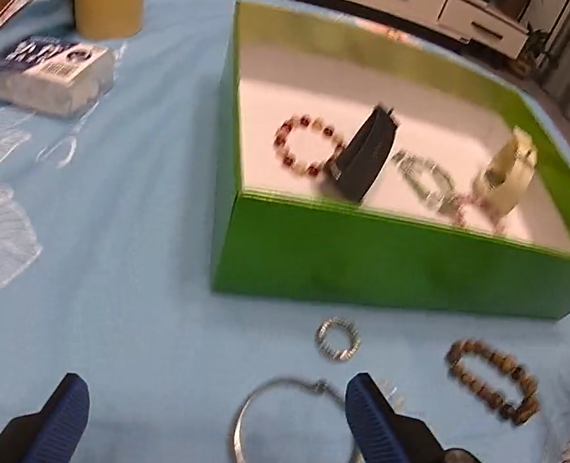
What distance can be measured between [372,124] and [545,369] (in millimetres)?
210

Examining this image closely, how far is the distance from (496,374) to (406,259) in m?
0.112

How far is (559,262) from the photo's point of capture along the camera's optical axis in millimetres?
190

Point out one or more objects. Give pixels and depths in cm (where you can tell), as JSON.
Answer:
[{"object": "dark strap", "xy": [366, 159], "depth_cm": 24.5}, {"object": "pale bangle", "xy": [507, 169]}, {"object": "red bead bracelet", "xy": [307, 146]}]

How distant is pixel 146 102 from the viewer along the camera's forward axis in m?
0.272

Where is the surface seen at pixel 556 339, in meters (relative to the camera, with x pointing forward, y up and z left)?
(0.251, -0.074, -0.213)

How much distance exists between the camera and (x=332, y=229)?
15.9 centimetres

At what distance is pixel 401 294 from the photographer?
0.206m

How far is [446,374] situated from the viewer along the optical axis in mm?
205

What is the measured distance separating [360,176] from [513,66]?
2.547 metres

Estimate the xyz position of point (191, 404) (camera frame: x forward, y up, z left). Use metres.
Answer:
(0.158, -0.074, 0.039)

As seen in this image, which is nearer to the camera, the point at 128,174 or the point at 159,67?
the point at 128,174

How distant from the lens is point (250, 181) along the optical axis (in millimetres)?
247

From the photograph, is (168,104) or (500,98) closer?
(168,104)

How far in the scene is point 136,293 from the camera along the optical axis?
0.598 ft

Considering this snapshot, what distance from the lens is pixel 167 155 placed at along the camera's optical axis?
244 mm

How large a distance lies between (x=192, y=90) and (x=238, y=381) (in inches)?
8.77

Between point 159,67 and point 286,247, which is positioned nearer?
point 286,247
